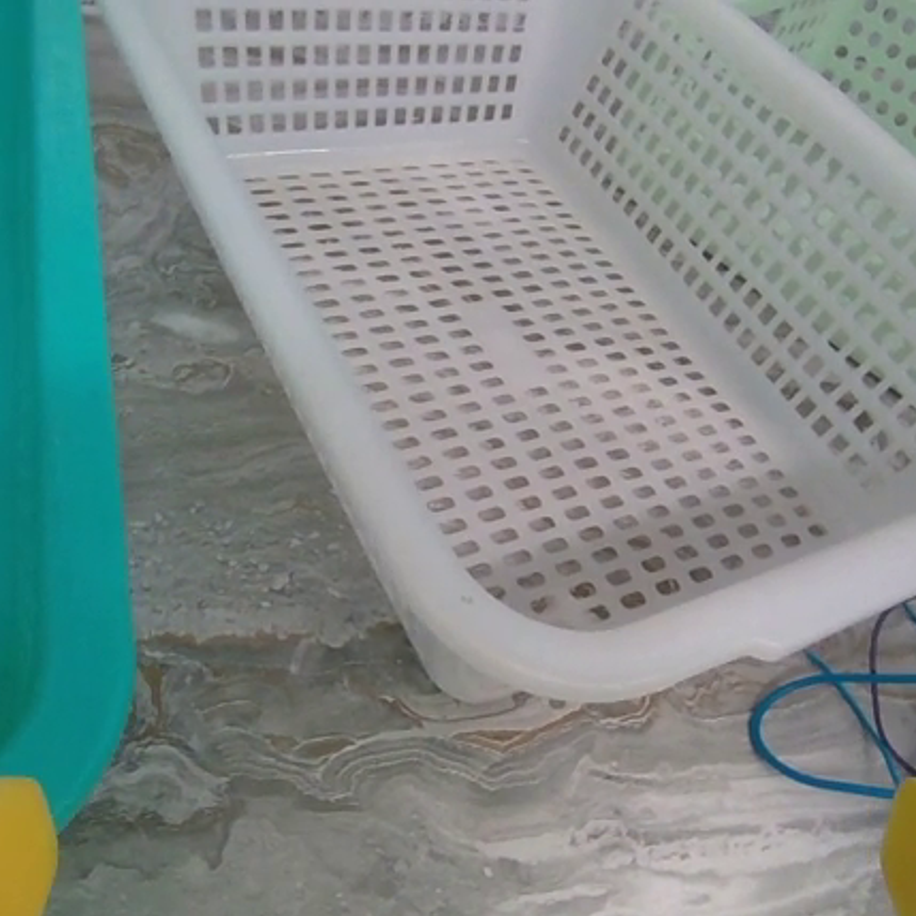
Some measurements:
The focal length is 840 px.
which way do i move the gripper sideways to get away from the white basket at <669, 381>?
left
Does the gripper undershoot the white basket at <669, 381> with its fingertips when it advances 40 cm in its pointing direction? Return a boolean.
false
